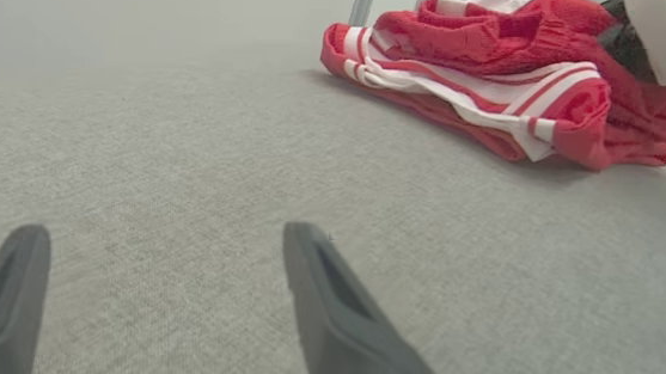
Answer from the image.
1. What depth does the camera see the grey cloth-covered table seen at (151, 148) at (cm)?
23.9 cm
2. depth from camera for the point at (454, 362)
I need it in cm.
18.2 cm
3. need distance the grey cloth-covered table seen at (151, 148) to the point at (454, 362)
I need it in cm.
13.8 cm
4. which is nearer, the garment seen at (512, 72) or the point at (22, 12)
the garment seen at (512, 72)
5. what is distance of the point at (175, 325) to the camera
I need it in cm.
15.3 cm
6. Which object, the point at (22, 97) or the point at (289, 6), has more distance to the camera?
the point at (289, 6)
